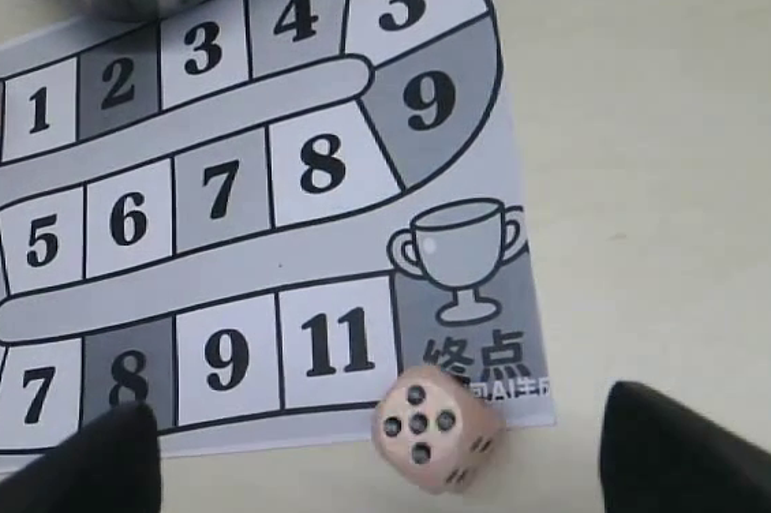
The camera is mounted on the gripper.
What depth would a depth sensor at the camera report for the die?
19.3 centimetres

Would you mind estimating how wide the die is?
3.5 centimetres

